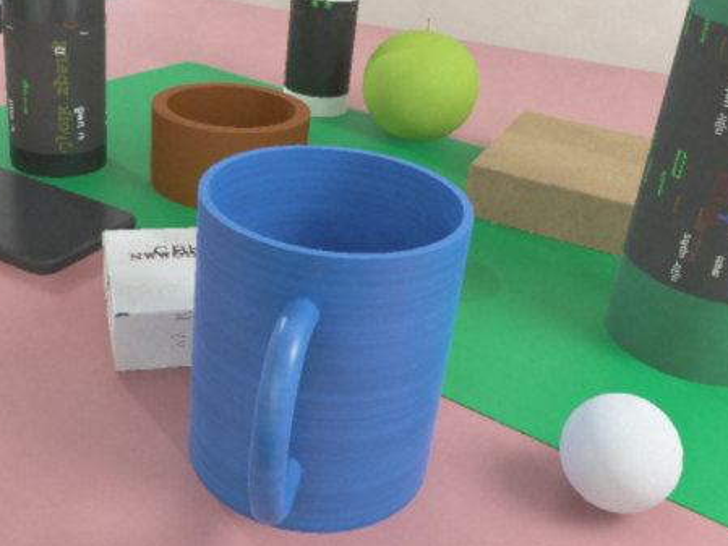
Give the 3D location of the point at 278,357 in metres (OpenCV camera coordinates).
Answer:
(-0.022, 0.022, 0.230)

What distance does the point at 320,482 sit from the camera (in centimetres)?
28.2

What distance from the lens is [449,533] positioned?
0.984 ft

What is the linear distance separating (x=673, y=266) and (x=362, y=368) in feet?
0.590

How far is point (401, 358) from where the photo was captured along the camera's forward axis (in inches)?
10.56

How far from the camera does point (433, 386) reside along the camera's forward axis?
0.952 ft

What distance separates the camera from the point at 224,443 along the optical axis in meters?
0.286

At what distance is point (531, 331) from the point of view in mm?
420

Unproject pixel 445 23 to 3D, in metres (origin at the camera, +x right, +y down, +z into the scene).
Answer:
(0.086, -0.267, 0.944)

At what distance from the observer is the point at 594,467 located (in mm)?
300

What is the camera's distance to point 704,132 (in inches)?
14.09

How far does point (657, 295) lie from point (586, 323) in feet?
0.155
